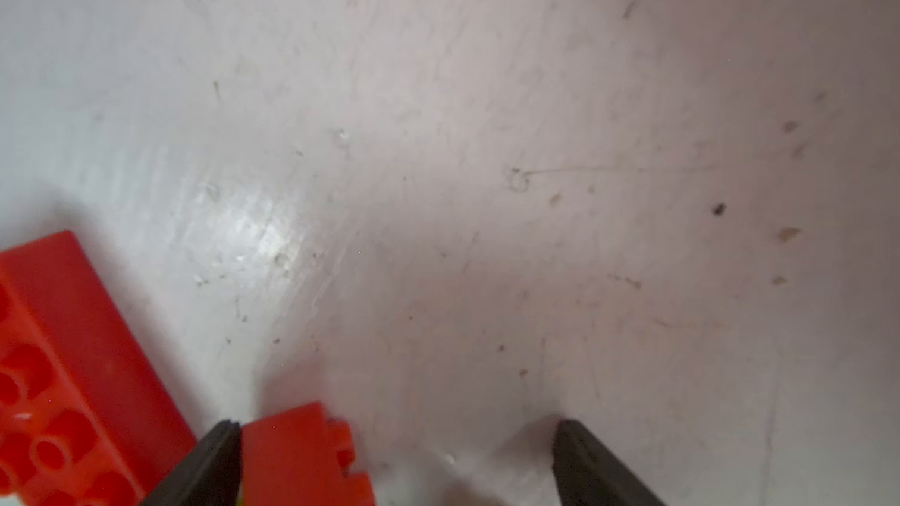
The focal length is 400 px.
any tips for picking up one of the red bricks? grip it by its flat, opposite sides
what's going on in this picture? a close-up of a scuffed, pale surface with red toy bricks at the lower left and two dark gripper tips at the bottom edge.
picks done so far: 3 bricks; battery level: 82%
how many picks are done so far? 3 bricks
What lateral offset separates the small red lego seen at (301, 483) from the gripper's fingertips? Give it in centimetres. To line the gripper up with the small red lego seen at (301, 483), it needs to move 1.7 centimeters to the left.
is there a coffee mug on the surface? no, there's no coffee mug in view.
